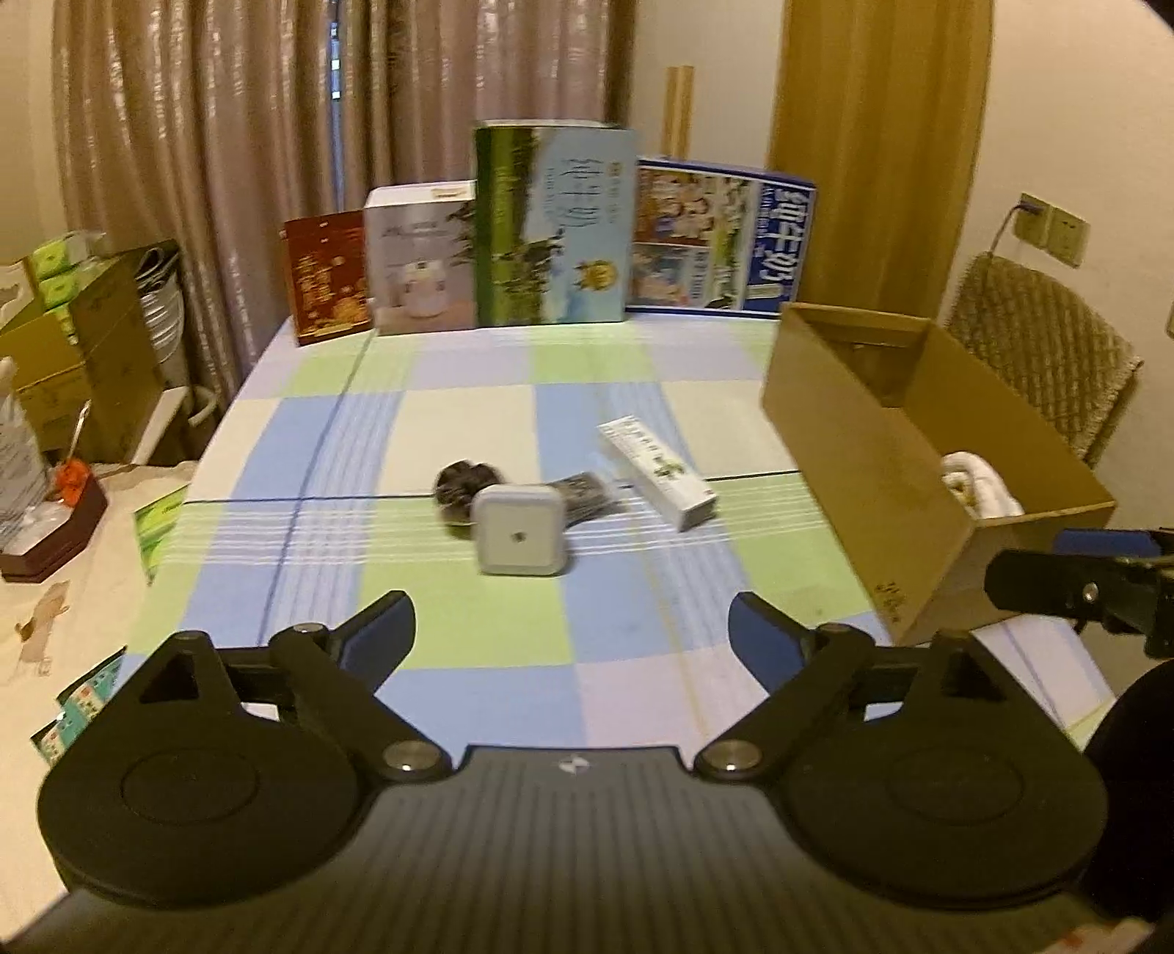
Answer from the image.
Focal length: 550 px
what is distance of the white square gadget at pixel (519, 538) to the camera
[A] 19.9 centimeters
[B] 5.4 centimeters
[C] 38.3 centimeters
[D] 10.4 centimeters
C
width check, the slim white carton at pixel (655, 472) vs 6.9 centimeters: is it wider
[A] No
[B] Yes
A
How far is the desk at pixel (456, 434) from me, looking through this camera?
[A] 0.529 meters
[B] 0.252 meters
A
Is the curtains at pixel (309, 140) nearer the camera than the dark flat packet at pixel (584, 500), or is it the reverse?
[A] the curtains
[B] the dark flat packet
B
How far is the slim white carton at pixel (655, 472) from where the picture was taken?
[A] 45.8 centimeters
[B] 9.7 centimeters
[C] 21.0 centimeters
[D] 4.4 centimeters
A
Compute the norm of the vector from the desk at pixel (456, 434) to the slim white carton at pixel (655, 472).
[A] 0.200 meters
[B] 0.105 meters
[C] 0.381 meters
A
